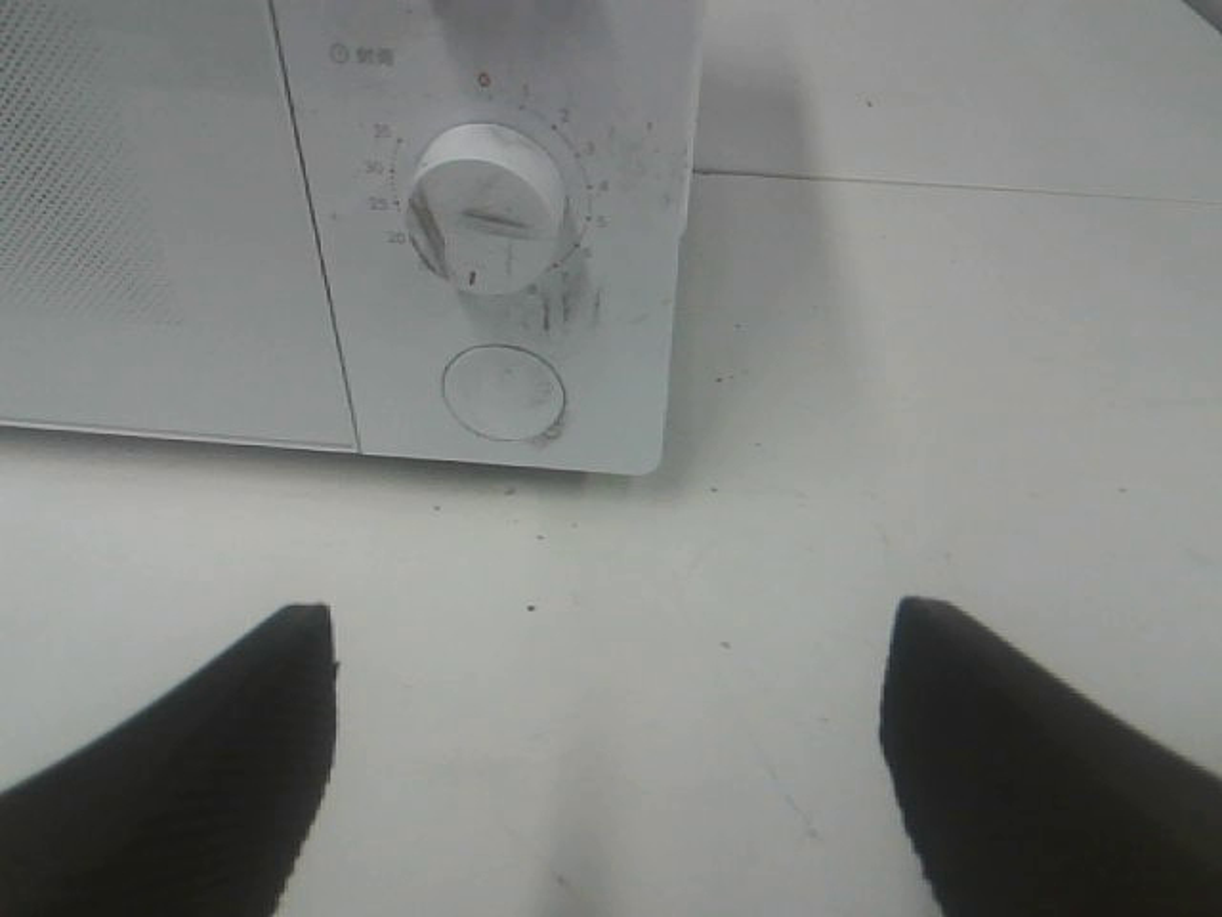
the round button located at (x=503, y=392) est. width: 3.5 cm
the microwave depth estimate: 24.3 cm
